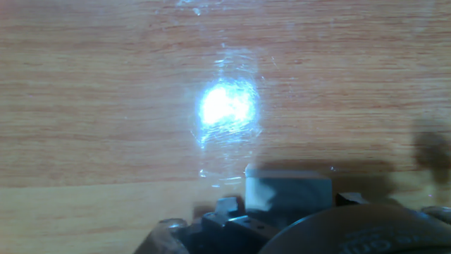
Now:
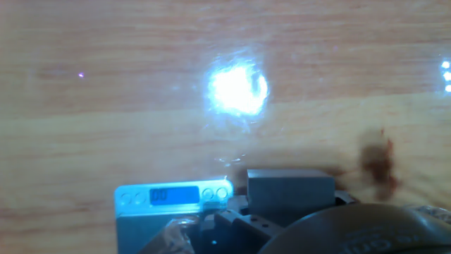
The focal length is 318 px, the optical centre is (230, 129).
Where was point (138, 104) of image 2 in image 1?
[25, 179]
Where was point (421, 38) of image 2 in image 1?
[378, 103]
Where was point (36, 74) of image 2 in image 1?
out of view
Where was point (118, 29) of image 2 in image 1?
[6, 88]
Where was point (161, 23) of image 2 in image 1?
[55, 80]
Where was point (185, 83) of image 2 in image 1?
[83, 154]
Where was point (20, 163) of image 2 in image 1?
out of view
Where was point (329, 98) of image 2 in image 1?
hidden
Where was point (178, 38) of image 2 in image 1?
[76, 98]
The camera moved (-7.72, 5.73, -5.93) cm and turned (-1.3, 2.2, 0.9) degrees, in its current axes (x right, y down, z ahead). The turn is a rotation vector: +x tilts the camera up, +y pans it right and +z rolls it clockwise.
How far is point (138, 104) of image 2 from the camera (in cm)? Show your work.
In image 1: (25, 179)
Lens distortion: small
Without the rotation = (25, 179) rotated by (1.3, -2.2, -0.9) degrees = (9, 176)
Disparity in x = 9 - 138 = -129 px
Pixels from centre = 9 - 230 = -221 px
Depth = (focal length · move right - pixels from centre · move ahead) / disparity = (318 · (-7.72) - (-221) · (-5.93)) / (-129) = (-2454.96 - 1310.53) / (-129) = -3765.49 / (-129) = 29.2 cm
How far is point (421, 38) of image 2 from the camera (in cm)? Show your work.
In image 1: (378, 103)
Lens distortion: small
Without the rotation = (378, 103) rotated by (1.3, -2.2, -0.9) degrees = (363, 94)
Disparity in x = 363 - 421 = -58 px
Pixels from centre = 363 - 230 = 133 px
Depth = (focal length · move right - pixels from centre · move ahead) / disparity = (318 · (-7.72) - 133 · (-5.93)) / (-58) = (-2454.96 - (-788.69)) / (-58) = -1666.27 / (-58) = 28.7 cm
